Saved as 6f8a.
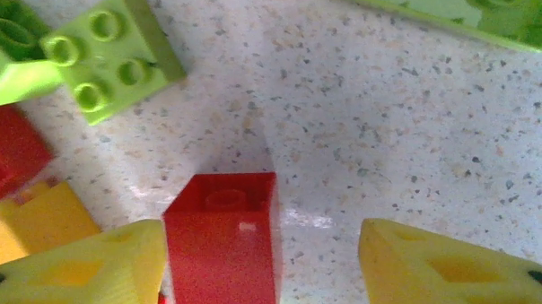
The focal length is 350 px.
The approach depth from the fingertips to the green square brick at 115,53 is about 4 cm.
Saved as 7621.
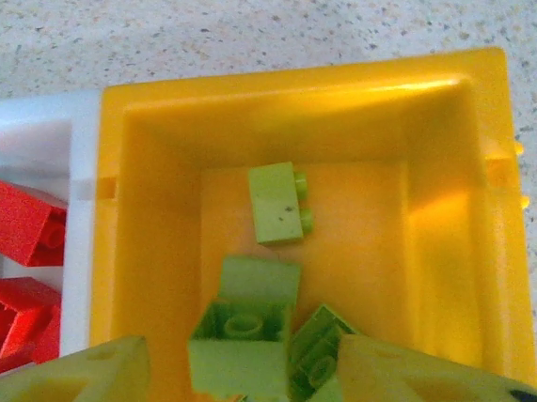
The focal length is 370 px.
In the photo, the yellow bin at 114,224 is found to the left of the gripper.
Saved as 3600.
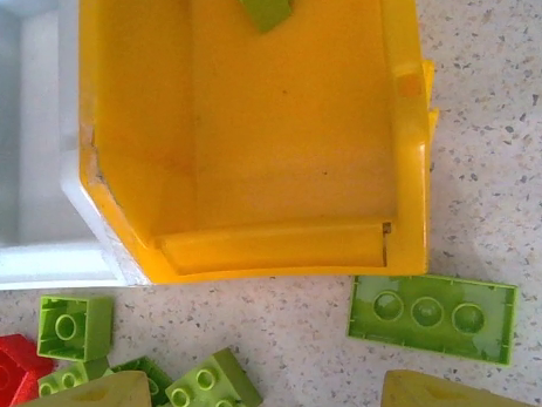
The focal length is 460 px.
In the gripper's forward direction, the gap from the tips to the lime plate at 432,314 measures 8 cm.
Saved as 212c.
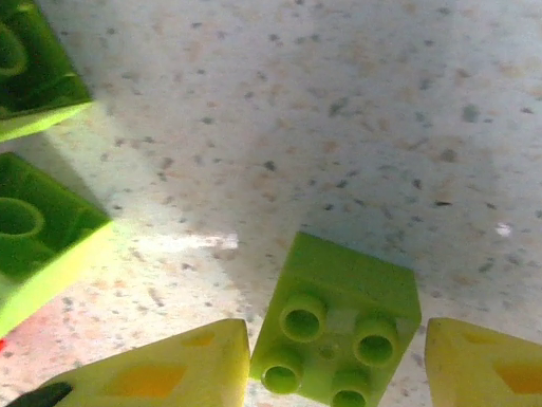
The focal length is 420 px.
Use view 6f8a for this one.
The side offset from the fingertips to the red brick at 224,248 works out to 1 cm to the left.
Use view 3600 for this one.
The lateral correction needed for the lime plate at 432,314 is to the right.
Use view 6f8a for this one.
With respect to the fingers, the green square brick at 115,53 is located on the left.
